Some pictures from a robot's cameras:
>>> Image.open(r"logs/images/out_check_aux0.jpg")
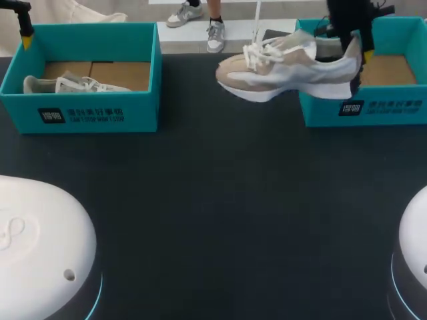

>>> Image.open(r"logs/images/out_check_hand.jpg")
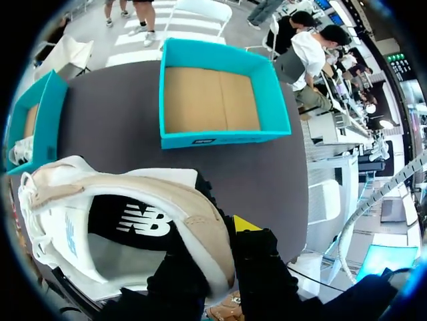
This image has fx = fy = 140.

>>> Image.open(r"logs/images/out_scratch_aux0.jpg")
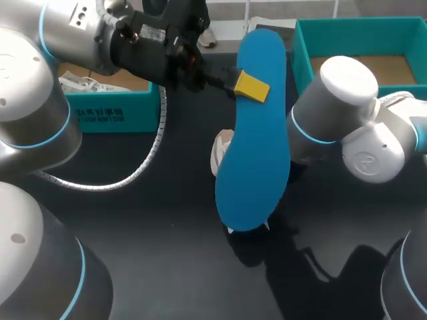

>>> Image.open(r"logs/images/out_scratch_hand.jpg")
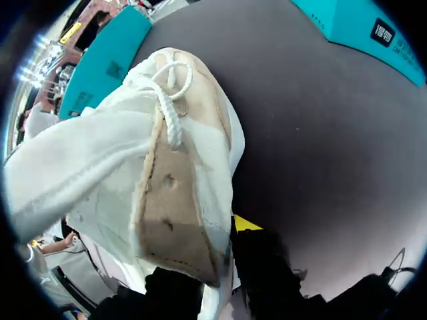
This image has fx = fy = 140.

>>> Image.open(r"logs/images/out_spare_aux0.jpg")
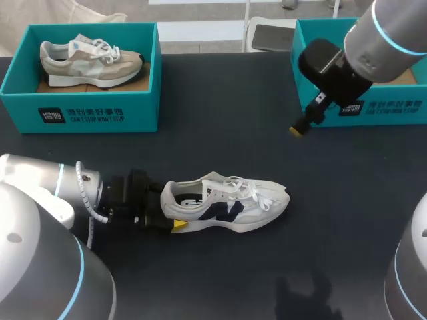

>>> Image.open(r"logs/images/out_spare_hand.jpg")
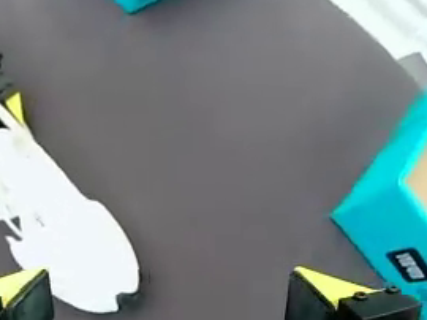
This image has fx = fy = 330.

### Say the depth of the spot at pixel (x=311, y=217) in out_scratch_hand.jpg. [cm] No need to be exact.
It's roughly 11 cm from the lens.

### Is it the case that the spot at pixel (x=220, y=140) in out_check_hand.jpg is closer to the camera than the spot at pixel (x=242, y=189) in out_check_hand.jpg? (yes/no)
yes

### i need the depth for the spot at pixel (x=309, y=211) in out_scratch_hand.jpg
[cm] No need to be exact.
Its depth is about 11 cm.

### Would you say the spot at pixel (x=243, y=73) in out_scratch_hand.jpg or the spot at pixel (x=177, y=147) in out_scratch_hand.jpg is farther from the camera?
The farther one is the spot at pixel (x=243, y=73) in out_scratch_hand.jpg.

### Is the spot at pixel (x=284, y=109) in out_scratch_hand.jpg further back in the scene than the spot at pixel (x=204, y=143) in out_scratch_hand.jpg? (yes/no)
yes

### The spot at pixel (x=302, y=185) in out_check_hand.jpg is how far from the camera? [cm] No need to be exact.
That's 63 cm.

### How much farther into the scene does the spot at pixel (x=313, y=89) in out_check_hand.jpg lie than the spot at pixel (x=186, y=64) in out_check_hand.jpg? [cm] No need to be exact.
That's about 68 cm.

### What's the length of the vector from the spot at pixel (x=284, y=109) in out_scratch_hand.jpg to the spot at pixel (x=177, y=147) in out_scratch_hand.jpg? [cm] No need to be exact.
11 cm

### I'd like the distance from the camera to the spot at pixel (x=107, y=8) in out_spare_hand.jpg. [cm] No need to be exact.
Maybe 47 cm.

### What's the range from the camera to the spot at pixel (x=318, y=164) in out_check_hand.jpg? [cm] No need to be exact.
Approximately 145 cm.

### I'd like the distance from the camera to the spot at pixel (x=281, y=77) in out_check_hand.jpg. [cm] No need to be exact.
Close to 106 cm.

